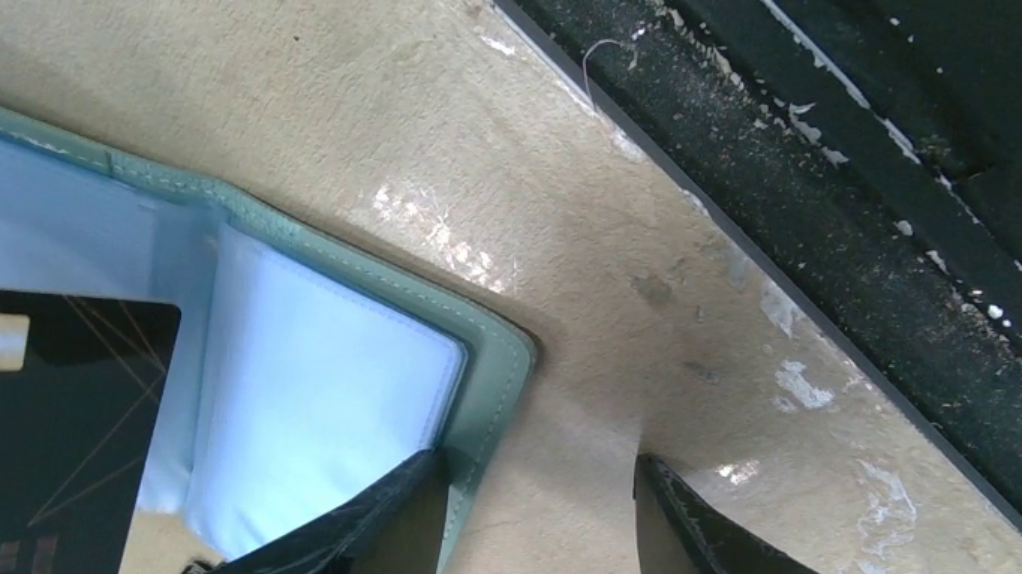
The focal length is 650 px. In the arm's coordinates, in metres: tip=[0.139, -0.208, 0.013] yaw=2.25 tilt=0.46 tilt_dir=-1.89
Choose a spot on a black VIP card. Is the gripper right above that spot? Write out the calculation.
Black VIP card: at (47, 360)
Where the gripper would land: (549, 452)
Error right in the picture ≈ -0.078 m
Error up in the picture ≈ 0.037 m
Picture right, in the arm's axes = (cos(yaw), sin(yaw)) = (cos(2.25), sin(2.25)) = (-0.628, 0.778)
Picture up, in the arm's axes = (-sin(yaw), cos(yaw)) = (-0.778, -0.628)
Move = error right × picture right + error up × picture up = -0.078 × (-0.628, 0.778) + 0.037 × (-0.778, -0.628) = (0.020, -0.084) m
New position = tip + move = (0.139, -0.208) + (0.020, -0.084) = (0.159, -0.292) m
Distance to move = √(0.020² + (-0.084)²) = 0.086 m
Lined up (within 0.02 m)? 0.086 ≥ 0.02, so no
